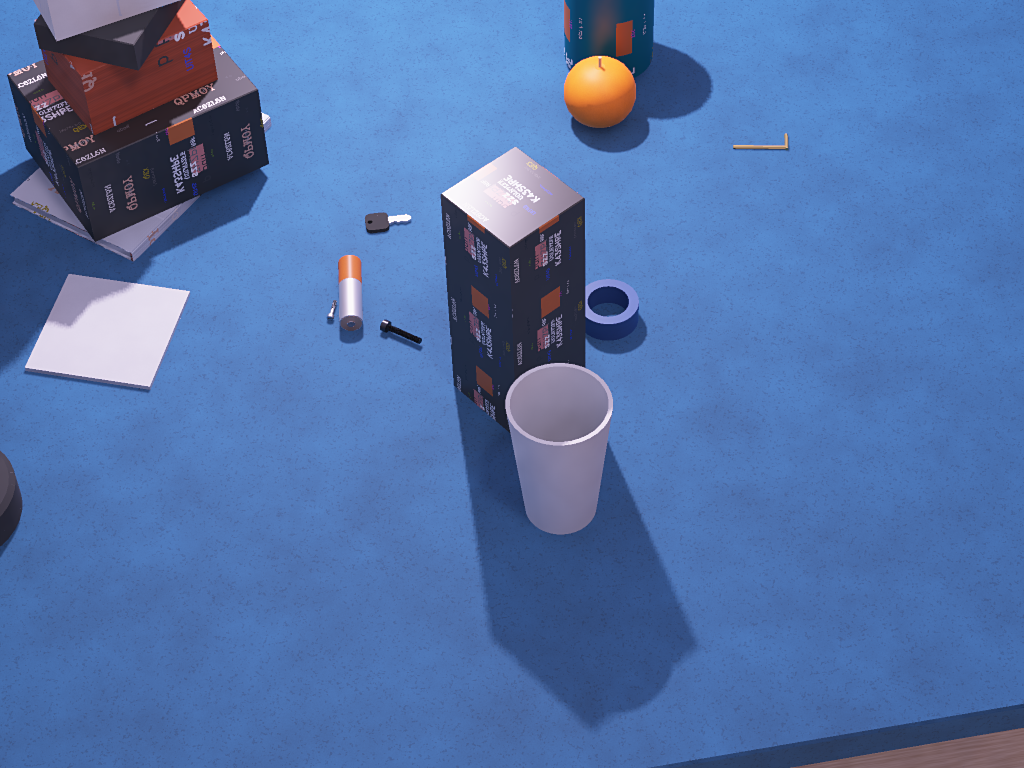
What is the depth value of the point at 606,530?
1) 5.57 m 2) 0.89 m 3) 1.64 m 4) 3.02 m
3) 1.64 m
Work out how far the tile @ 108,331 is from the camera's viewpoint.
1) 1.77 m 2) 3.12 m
1) 1.77 m
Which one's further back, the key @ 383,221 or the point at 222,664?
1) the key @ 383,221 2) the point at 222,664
1) the key @ 383,221
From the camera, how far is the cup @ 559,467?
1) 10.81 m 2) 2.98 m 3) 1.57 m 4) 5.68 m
3) 1.57 m
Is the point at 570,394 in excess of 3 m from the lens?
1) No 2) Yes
1) No
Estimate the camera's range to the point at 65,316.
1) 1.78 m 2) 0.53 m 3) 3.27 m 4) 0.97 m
1) 1.78 m
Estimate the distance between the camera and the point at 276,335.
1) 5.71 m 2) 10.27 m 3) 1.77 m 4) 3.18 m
3) 1.77 m
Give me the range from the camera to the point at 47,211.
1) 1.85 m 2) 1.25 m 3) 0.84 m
1) 1.85 m
